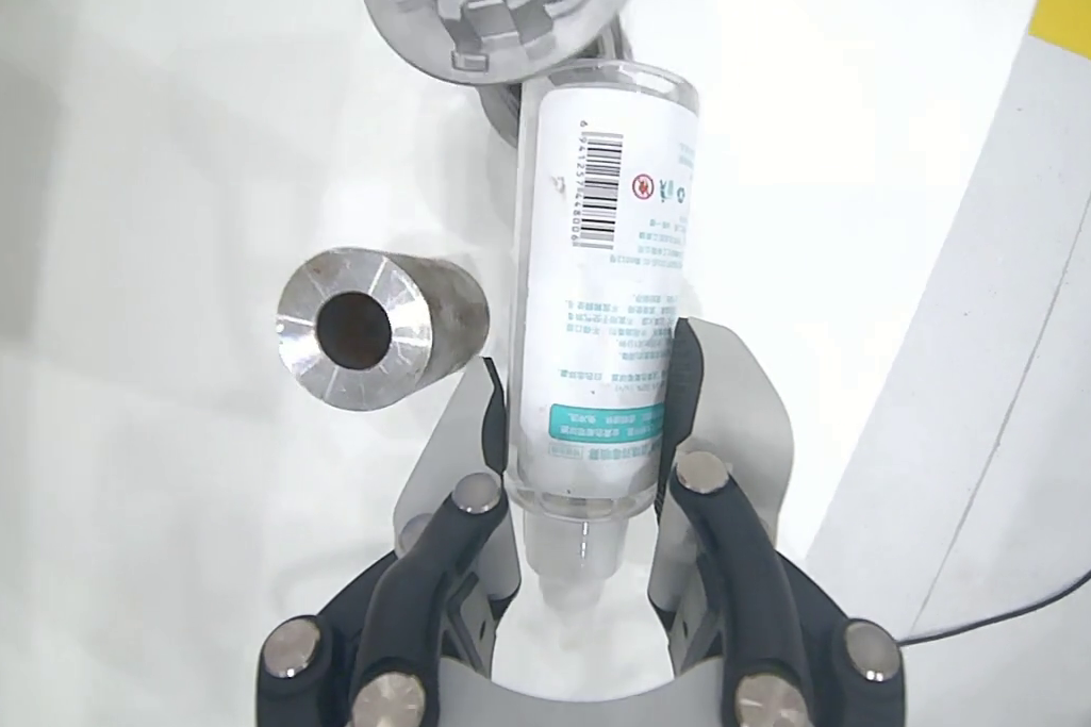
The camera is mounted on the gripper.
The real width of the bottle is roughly 3.2 centimetres.
